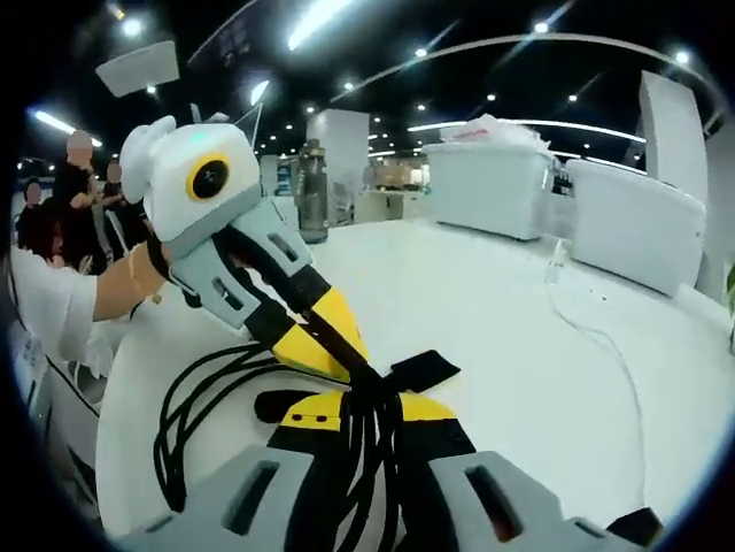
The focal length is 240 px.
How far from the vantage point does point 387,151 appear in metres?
5.250

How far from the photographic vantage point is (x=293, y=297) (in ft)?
0.459

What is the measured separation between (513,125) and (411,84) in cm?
412.5

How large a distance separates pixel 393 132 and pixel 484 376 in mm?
5966

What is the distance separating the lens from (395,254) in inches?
18.48

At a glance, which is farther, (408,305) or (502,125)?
(502,125)

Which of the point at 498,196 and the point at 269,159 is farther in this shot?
the point at 269,159

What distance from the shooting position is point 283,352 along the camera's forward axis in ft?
0.395

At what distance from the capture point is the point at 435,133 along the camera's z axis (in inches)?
179.99

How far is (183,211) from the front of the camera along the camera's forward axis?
9.6cm

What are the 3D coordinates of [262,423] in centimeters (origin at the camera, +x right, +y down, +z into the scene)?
(-7.4, 9.4, 12.1)

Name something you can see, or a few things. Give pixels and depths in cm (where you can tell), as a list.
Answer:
- loose coil [185, 431]
- black Velcro strap [426, 367]: 17.8 cm
- dark bottle [312, 189]: 49.7 cm
- thin white cord [597, 334]

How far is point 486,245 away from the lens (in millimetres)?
556

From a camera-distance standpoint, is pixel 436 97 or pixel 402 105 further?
pixel 402 105

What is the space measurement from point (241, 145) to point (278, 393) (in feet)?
0.514

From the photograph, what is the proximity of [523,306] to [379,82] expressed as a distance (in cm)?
465.5

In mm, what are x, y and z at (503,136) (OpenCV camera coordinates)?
(353, -395, 536)

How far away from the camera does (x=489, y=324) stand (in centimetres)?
23.2
